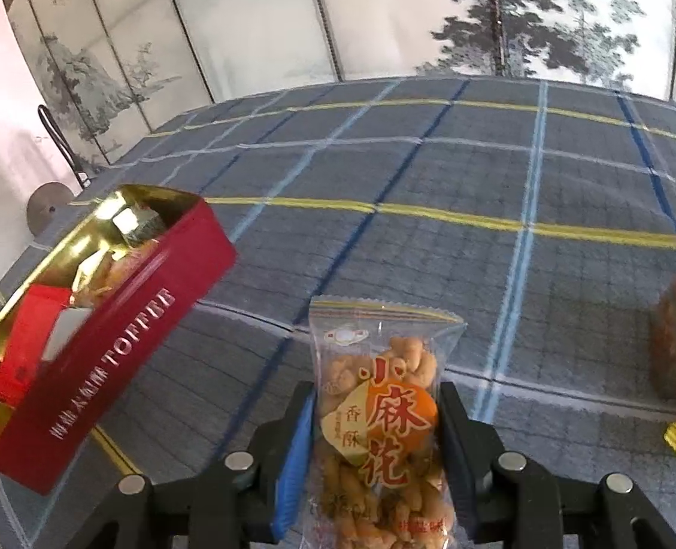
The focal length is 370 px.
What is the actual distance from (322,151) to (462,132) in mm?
137

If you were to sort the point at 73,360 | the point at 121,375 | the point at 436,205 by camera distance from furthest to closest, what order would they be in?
the point at 436,205
the point at 121,375
the point at 73,360

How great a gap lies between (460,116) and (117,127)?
1835 mm

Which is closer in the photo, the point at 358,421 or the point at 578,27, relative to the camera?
the point at 358,421

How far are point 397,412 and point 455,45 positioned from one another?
97.9 cm

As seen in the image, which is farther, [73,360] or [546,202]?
[546,202]

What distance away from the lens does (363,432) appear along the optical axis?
3.91 inches

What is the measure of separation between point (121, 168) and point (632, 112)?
2.598ft

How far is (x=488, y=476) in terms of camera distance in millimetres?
69

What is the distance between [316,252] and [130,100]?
1.68 metres

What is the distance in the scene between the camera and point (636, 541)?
0.04m

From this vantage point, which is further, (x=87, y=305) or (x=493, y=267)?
(x=87, y=305)

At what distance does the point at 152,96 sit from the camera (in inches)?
51.36

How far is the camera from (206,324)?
21.7cm

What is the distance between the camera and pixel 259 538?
61 millimetres

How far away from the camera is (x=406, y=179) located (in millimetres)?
273

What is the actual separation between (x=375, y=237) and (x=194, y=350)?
0.13 m

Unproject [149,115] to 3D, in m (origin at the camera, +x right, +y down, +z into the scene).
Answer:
(-0.863, -0.720, 1.396)

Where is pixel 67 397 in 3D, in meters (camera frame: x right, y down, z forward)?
(-0.161, 0.068, 0.165)

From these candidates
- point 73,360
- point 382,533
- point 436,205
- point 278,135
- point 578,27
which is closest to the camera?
point 382,533

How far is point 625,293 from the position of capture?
5.94 inches

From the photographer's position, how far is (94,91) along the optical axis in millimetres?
1382

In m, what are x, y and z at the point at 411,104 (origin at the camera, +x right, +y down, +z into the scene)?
(0.082, -0.202, 0.397)
